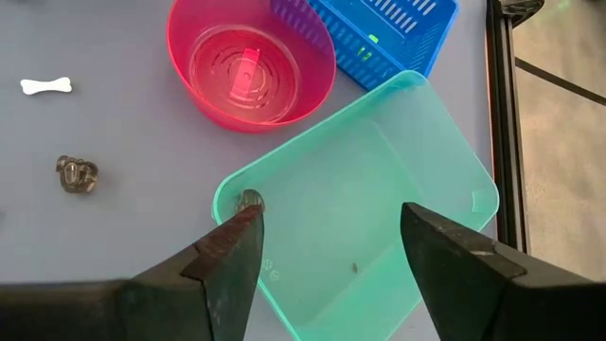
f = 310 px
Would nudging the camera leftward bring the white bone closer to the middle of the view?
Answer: yes
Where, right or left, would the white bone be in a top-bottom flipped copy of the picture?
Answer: left
